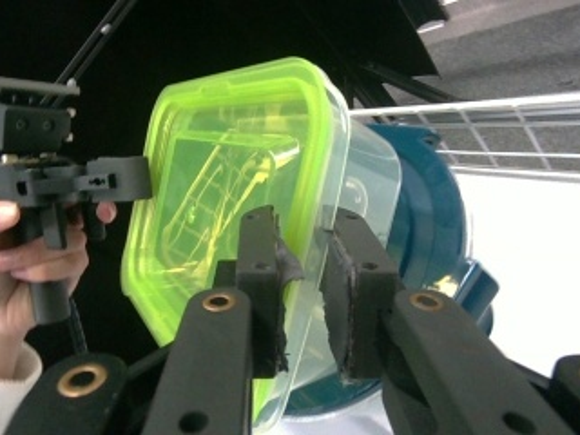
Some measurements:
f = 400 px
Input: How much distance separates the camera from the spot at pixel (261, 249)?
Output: About 82 millimetres.
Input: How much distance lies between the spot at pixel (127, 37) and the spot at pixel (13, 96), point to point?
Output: About 970 millimetres.
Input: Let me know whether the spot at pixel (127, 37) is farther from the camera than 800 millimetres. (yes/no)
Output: Yes.
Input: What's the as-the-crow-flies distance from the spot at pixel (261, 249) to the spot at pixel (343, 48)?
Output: About 1485 millimetres.
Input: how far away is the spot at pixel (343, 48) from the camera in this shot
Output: About 1421 millimetres.
